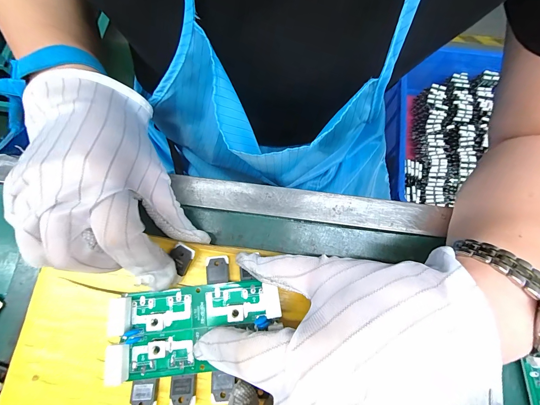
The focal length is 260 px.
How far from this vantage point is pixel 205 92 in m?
0.209

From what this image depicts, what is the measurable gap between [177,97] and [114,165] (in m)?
0.092

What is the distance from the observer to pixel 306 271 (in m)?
0.151

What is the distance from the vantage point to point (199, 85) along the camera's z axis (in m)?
0.203

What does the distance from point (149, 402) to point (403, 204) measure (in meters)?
0.222

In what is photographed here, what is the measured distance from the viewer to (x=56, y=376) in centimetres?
17.1

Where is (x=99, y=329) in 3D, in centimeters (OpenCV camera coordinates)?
(-11.6, 8.7, 17.8)

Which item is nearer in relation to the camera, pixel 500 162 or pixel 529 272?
pixel 529 272

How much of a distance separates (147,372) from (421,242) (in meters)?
0.212

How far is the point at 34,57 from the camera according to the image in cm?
18.7

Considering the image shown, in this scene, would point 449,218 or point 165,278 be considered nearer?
point 165,278

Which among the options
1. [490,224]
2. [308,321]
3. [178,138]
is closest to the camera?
[308,321]

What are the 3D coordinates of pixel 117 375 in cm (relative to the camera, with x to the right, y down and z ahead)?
(-9.2, 10.5, 15.6)

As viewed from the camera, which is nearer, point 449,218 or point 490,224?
point 490,224

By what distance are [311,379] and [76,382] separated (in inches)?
6.33

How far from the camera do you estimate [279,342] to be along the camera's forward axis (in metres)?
0.124

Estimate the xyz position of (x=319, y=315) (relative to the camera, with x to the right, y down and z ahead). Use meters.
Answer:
(0.025, 0.057, 0.129)

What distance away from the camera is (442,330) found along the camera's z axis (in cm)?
11.4

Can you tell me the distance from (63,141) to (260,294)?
0.490ft

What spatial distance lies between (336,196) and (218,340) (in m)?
0.132

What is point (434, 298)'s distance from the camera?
0.391ft

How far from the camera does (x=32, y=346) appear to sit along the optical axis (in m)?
0.177

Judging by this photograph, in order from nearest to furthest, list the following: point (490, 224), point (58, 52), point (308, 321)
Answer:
point (308, 321) < point (490, 224) < point (58, 52)
